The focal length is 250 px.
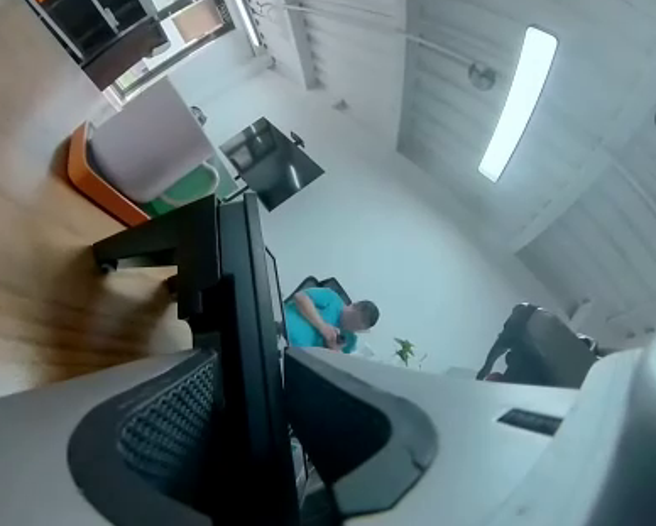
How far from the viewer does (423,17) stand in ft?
5.196

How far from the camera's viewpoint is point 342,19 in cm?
208.7

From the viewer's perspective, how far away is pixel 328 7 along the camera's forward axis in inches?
80.10

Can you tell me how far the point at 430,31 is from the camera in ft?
5.468
